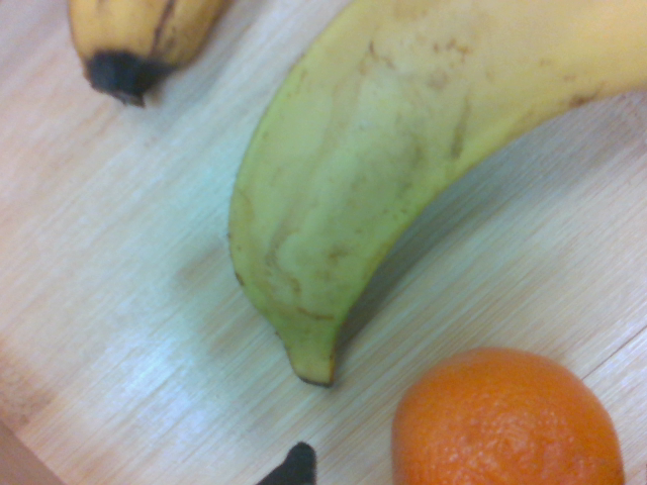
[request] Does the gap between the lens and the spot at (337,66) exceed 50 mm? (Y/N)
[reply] Y
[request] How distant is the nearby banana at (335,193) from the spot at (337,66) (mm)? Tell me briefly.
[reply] My estimate is 22 mm.
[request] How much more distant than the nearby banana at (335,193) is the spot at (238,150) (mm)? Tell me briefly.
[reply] Estimated 36 mm.
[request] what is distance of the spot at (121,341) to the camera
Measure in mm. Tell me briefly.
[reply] Estimated at 150 mm.
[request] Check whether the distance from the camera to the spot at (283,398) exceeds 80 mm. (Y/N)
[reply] Y
